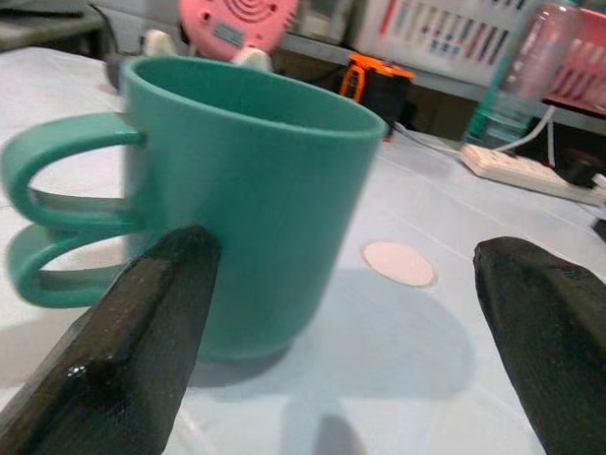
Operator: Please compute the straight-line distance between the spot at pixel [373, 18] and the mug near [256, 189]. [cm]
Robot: 53.3 cm
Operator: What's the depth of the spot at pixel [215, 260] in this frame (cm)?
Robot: 9.8 cm
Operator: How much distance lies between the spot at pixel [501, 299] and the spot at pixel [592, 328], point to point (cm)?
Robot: 2.9 cm
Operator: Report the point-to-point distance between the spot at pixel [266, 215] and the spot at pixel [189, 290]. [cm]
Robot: 3.4 cm
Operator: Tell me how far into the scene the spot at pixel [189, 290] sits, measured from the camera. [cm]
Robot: 7.7 cm
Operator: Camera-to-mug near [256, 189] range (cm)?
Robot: 10.1 cm
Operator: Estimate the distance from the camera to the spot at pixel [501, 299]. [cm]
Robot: 9.0 cm
